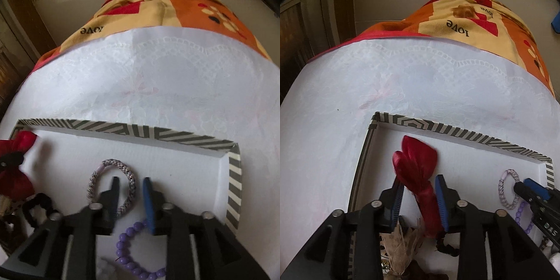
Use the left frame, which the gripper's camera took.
The black scrunchie @ x=38, y=207 is less than 30 centimetres from camera, true? (yes/no) -> Yes
The tray @ x=135, y=129 is less than 25 centimetres from camera, true? (yes/no) -> Yes
The surface at x=24, y=103 is less than 10 centimetres from camera, true? (yes/no) -> No
The surface at x=64, y=146 is less than 38 centimetres from camera, true? (yes/no) -> Yes
